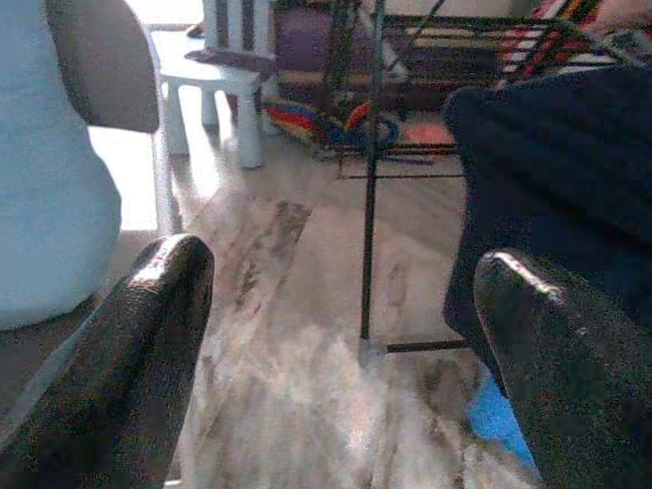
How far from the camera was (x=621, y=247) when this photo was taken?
336 millimetres

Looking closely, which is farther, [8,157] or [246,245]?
[246,245]

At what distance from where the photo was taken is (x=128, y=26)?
491mm

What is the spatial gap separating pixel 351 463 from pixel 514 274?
0.81 m

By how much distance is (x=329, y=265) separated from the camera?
1162 millimetres

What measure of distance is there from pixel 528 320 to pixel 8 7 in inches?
20.47

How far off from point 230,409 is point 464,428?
1.433 feet

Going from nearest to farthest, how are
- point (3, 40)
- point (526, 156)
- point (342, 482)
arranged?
point (526, 156) → point (3, 40) → point (342, 482)

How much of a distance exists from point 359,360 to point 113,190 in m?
0.63

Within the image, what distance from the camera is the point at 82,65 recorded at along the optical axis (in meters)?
0.49

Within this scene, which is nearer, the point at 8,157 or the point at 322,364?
the point at 8,157

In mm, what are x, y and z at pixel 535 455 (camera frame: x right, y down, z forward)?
(36, 36, 80)

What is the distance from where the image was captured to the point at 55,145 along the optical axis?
1.479 feet

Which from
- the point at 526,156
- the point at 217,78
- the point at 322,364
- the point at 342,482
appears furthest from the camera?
the point at 217,78

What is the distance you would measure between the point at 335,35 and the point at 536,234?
84.3 cm

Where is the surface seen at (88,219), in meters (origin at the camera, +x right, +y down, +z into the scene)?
(-0.249, -0.026, 0.478)

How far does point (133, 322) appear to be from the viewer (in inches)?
2.59

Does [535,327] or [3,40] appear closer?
[535,327]

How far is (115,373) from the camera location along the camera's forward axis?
59 mm

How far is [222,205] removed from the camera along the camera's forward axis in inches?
51.54

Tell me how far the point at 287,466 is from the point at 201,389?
223 millimetres

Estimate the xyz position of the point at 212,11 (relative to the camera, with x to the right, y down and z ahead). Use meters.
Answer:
(-0.352, -0.724, 1.408)

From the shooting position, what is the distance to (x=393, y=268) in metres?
1.17
